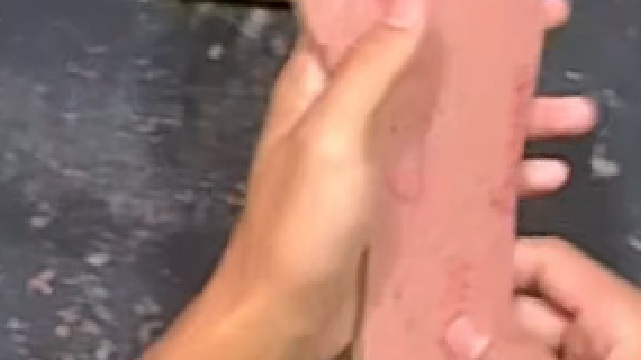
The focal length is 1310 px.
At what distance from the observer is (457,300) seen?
438mm

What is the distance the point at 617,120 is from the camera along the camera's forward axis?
64.2cm

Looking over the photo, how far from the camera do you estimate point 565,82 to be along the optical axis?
2.126 ft

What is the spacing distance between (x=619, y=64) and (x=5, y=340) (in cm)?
32.2

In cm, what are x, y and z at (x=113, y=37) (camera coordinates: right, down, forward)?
(-10.9, -7.5, 69.9)

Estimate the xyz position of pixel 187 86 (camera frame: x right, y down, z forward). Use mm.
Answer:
(-68, -48, 681)

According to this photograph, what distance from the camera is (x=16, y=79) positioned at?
703 millimetres

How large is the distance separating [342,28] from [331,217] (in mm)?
64

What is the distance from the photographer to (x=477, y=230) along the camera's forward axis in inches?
17.38

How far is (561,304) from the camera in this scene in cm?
44.0

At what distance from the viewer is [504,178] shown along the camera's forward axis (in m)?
0.44

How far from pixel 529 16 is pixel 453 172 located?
0.195ft

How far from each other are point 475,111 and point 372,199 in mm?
58

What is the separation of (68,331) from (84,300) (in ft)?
0.05

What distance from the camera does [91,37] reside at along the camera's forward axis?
0.70 metres

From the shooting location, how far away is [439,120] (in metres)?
0.43

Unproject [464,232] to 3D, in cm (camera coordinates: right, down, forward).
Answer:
(4.8, 1.8, 43.9)
